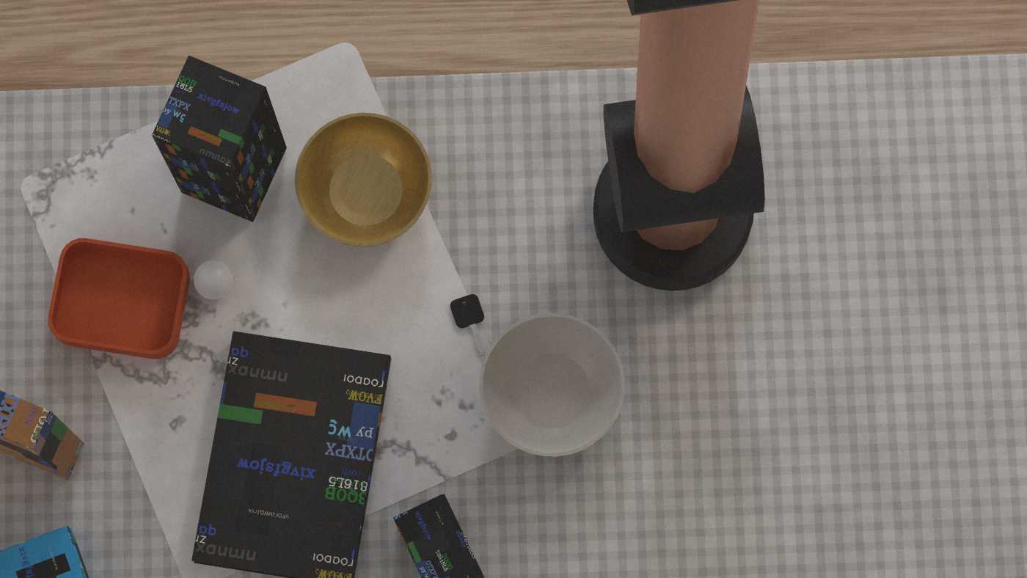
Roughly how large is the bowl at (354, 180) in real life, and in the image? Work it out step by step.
Actual size ≈ 11.8 cm
Edges: (295, 180), (431, 180)
Size in the image = 431 - 295 = 136 px
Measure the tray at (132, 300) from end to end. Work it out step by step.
Actual size ≈ 11.8 cm
Edges: (54, 288), (184, 308)
Size in the image = √((184 - 54)² + (308 - 288)²) = 132 px
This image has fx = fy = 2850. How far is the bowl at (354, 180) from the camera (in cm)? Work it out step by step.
Depth = focal length · actual size / size in the image = 2850 · 11.8 / 136 = 247.3 cm
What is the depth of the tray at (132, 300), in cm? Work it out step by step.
Depth = focal length · actual size / size in the image = 2850 · 11.8 / 132 = 254.8 cm
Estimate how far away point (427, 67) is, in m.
3.46
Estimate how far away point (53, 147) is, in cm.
251.6
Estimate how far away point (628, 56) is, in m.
3.46
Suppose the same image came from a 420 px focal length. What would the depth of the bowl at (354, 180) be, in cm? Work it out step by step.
Depth = focal length · actual size / size in the image = 420 · 11.8 / 136 = 36.4 cm
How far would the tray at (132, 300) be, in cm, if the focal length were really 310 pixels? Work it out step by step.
Depth = focal length · actual size / size in the image = 310 · 11.8 / 132 = 27.7 cm
